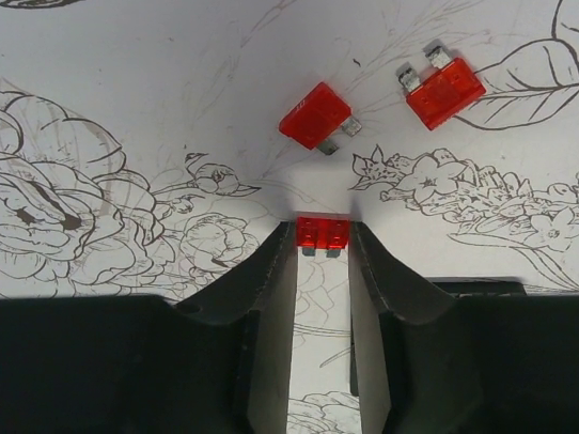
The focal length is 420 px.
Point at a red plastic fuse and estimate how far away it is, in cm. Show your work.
Position in the image: (453, 87)
Edge pixels: (410, 107), (467, 64)
Span in the image = √((467 − 410)² + (107 − 64)²) = 71 px
Physical span ≈ 1.9 cm
Depth = focal length × physical span / span in the image = 420 × 1.9 / 71 = 11.2 cm
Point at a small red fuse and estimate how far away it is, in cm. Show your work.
Position in the image: (325, 231)
Edge pixels: (323, 215), (323, 248)
Span in the image = 248 − 215 = 33 px
Physical span ≈ 1.2 cm
Depth = focal length × physical span / span in the image = 420 × 1.2 / 33 = 15.3 cm
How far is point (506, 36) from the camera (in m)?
0.11
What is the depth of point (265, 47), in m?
0.11
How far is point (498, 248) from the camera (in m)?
0.16
